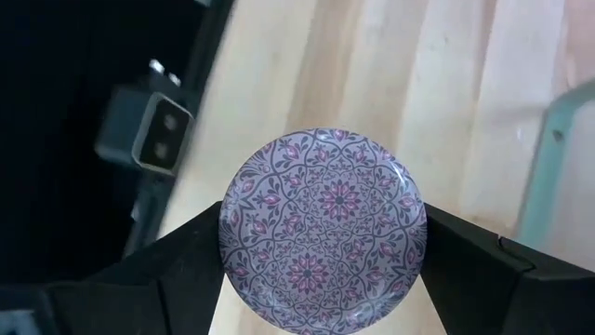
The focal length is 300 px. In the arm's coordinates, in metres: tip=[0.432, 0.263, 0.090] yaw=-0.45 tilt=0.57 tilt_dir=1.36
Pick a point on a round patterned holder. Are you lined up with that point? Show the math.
Round patterned holder: at (323, 228)
Going straight down, the gripper lands at: (325, 218)
Error right in the image ≈ 0.000 m
Error up in the image ≈ -0.003 m
Image right, in the arm's axes = (cos(yaw), sin(yaw)) = (cos(-0.45), sin(-0.45)) = (0.900, -0.435)
Image up, in the arm's axes = (-sin(yaw), cos(yaw)) = (0.435, 0.900)
Move = error right × image right + error up × image up = 0.000 × (0.900, -0.435) + (-0.003) × (0.435, 0.900) = (-0.001, -0.003) m
Target = tip + move = (0.432, 0.263) + (-0.001, -0.003) = (0.431, 0.260) m
Distance to move = √((-0.001)² + (-0.003)²) = 0.003 m
Lined up (within 0.02 m)? 0.003 < 0.02, so yes
